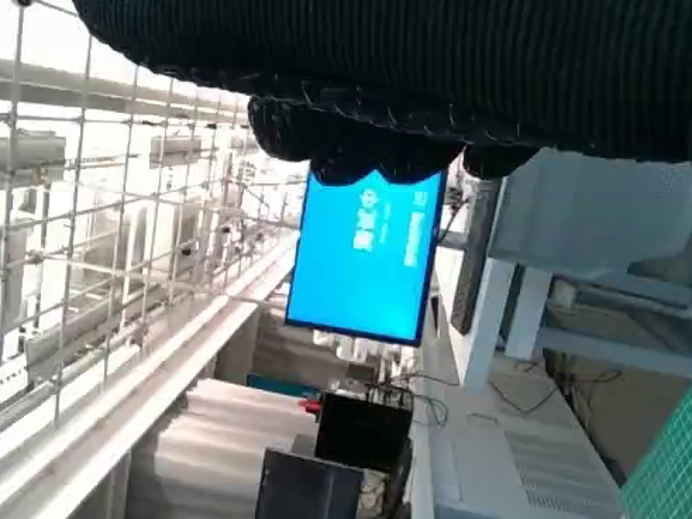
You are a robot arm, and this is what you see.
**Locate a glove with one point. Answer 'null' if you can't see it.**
(458,26)

